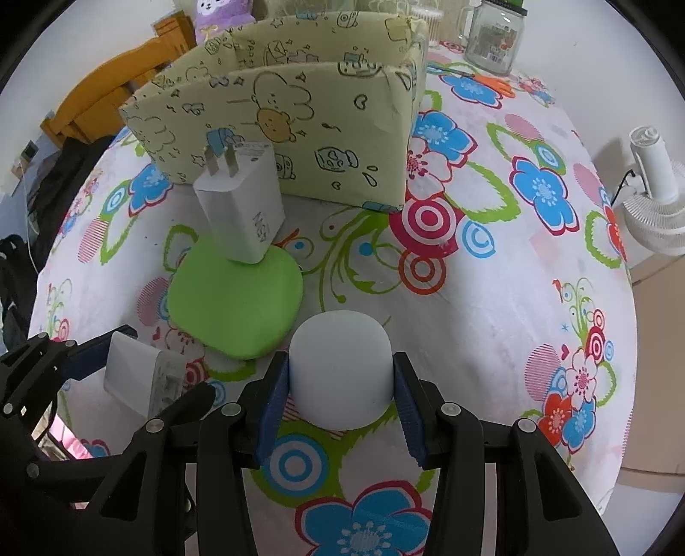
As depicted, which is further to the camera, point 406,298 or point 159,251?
point 159,251

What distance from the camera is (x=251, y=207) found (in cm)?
12.2

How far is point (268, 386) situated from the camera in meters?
0.089

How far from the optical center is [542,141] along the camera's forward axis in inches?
7.50

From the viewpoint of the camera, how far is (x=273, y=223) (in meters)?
0.151

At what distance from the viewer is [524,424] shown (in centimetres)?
6.2

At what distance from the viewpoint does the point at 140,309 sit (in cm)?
15.7

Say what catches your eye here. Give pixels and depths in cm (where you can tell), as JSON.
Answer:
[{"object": "glass jar", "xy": [494, 38]}, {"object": "charger", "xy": [241, 205], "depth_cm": 11.3}]

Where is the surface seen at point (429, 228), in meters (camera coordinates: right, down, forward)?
(0.058, -0.042, 0.161)

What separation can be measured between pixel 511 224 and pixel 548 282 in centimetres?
5.1

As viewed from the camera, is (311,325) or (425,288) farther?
(425,288)

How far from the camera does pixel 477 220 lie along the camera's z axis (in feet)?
0.528

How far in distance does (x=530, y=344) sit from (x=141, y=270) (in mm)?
288

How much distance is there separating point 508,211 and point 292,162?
0.156 meters

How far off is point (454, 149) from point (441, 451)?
217 millimetres

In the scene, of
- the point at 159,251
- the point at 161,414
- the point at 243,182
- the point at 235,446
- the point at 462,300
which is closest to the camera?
the point at 235,446

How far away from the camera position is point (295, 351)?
0.114 m

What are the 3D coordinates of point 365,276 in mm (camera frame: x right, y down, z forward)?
(15, -10, 154)
